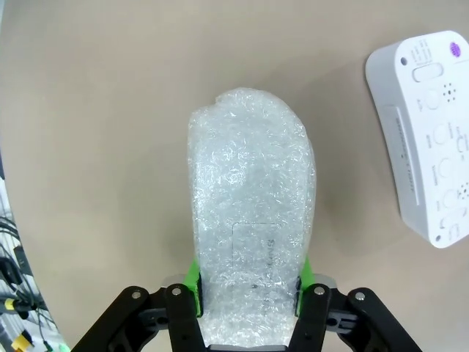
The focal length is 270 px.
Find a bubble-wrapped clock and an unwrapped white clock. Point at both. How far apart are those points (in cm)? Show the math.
Bubble-wrapped clock: pixel (253, 191), depth ≈ 10.4 cm
Unwrapped white clock: pixel (429, 132), depth ≈ 11.8 cm
Offset across the image ≈ 10.6 cm
Depth offset = 11.8 - 10.4 = 1.4 cm
Distance = √(offset across the image² + depth offset²) = √(10.6² + 1.4²) = 10.7 cm
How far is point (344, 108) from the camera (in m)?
0.16
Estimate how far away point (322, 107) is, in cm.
16.5
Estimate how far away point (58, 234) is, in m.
0.21
